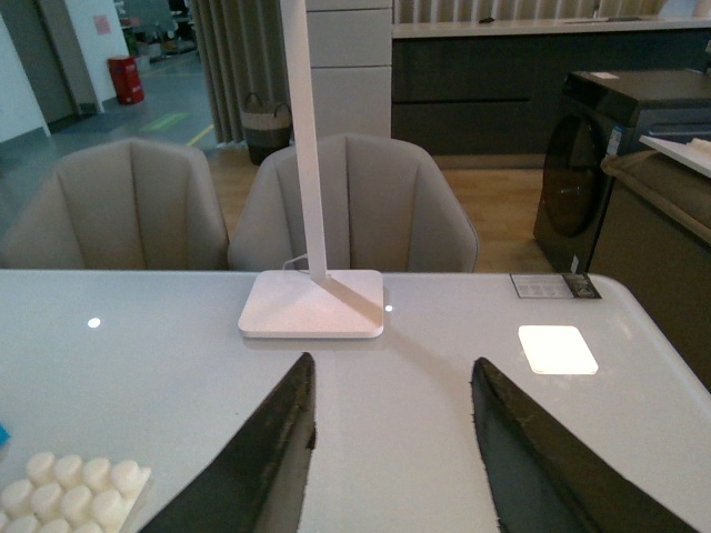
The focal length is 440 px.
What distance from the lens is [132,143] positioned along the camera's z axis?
97.8 cm

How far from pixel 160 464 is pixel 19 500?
0.125m

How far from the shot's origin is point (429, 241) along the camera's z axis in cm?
92.1

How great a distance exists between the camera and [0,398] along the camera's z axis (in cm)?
56.6

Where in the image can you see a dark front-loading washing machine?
(574, 176)

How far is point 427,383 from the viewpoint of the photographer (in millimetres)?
589

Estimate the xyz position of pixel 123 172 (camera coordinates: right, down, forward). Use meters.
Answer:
(-0.515, -0.221, 0.975)

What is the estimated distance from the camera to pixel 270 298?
724 mm

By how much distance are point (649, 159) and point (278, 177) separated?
4.275ft

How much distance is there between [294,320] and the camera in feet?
2.221

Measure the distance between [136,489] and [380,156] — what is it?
2.379 feet

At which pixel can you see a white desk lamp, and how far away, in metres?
(311, 302), 0.713 metres

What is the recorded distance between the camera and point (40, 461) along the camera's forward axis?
1.492ft

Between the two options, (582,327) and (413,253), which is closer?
(582,327)

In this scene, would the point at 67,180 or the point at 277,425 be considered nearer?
the point at 277,425

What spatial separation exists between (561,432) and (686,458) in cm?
56.5

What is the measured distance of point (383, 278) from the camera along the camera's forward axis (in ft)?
2.654

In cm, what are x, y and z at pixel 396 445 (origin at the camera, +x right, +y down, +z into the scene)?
(4.6, 20.0, 50.8)
